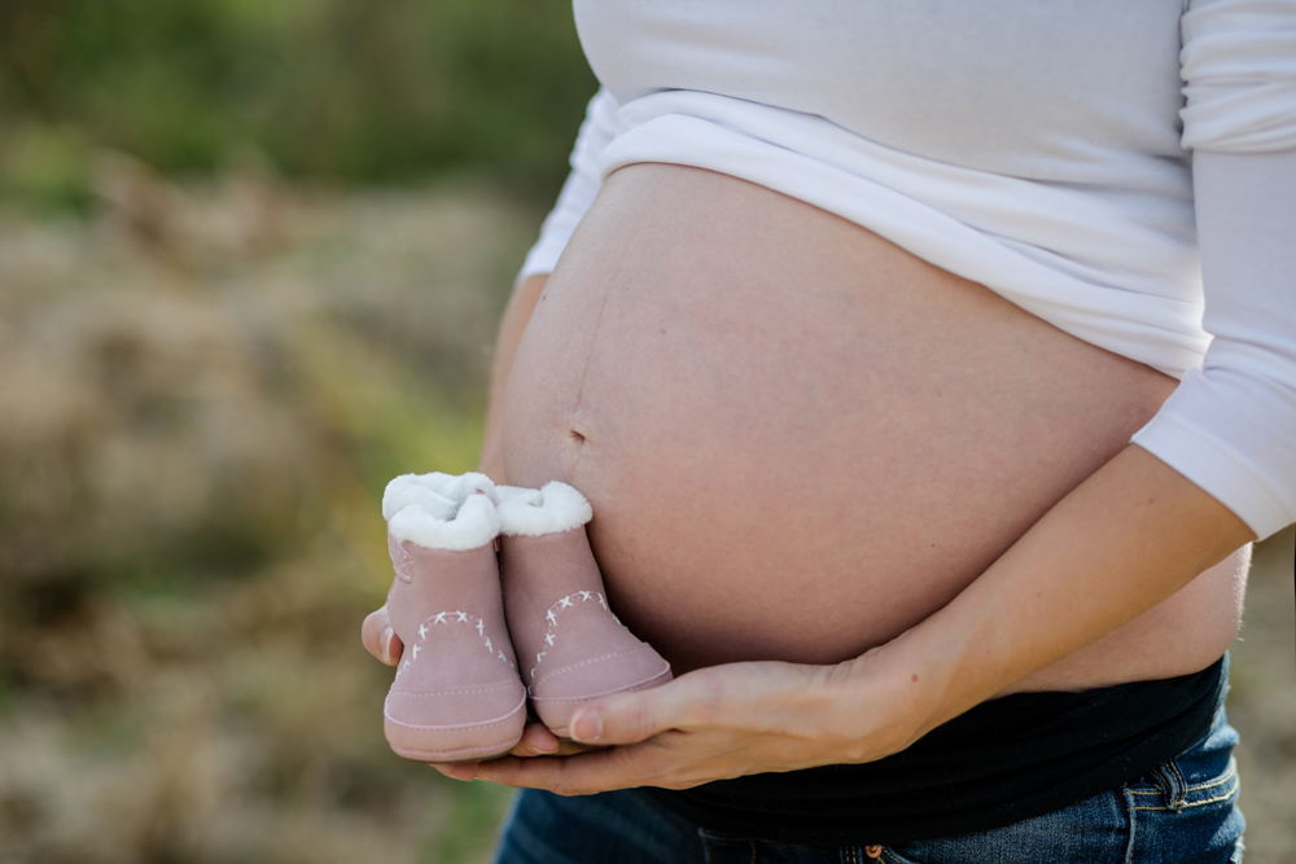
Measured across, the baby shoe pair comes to 100 millimeters.
